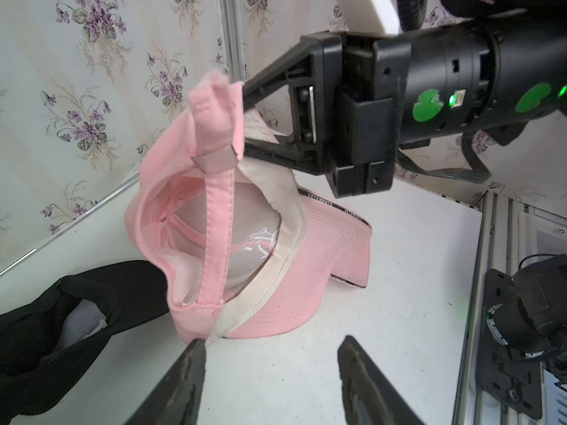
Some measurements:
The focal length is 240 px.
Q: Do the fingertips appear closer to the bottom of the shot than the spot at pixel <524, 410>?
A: no
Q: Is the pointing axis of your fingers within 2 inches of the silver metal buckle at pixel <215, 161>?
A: no
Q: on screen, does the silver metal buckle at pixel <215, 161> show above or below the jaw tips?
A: above
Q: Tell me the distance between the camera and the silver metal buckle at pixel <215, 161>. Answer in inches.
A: approx. 4.3 inches
